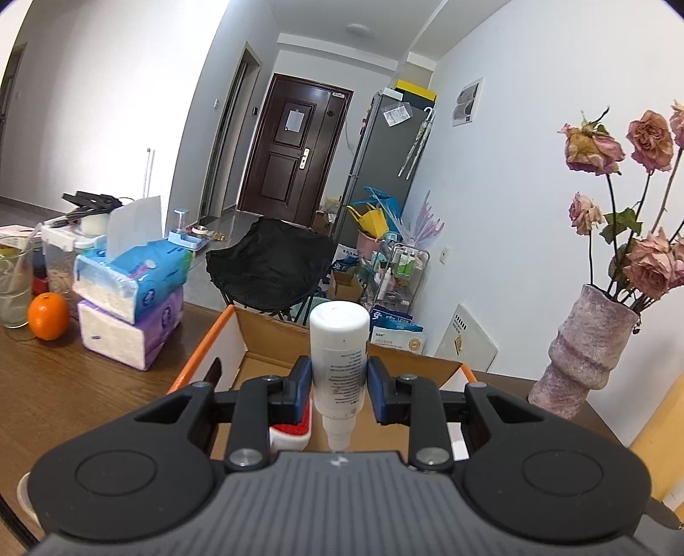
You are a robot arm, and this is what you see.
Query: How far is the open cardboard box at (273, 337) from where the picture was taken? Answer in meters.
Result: 0.39 m.
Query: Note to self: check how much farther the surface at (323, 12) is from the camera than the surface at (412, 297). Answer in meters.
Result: 0.52 m.
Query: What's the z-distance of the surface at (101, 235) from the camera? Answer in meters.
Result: 0.31 m.
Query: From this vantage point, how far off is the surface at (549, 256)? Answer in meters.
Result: 0.89 m.
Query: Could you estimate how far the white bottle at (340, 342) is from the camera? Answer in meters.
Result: 0.12 m.
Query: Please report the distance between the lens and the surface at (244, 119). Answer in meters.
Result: 3.43 m.
